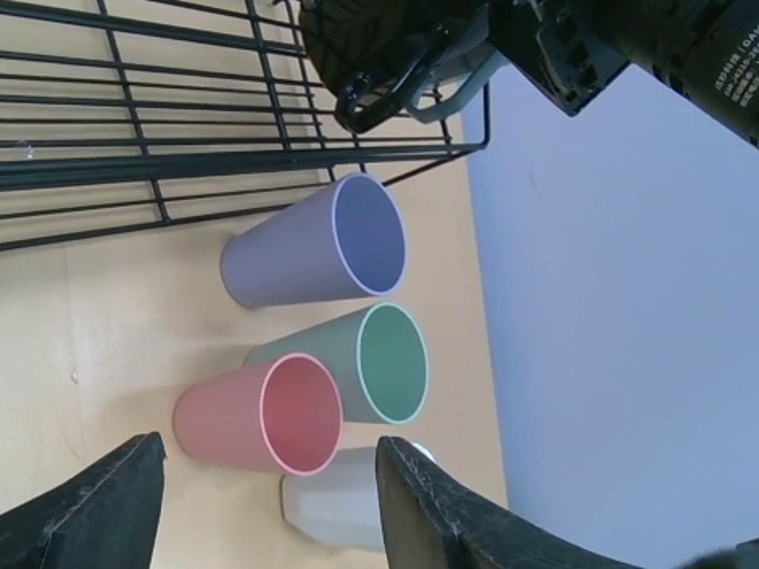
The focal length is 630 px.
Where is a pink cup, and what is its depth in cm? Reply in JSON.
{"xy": [252, 421], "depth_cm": 38.1}
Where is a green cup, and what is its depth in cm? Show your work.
Position in the image: (389, 352)
Opposite edges: (324, 322), (359, 421)
Span in pixels = √((359 - 324)² + (421 - 322)²) = 105 px
Actual span ≈ 7.4 cm
Depth = focal length · actual span / span in pixels = 630 · 7.4 / 105 = 44.4 cm
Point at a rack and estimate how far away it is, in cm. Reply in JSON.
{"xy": [108, 110], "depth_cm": 43.6}
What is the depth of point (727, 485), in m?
0.69
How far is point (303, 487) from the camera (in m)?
0.50
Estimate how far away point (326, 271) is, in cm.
42.8
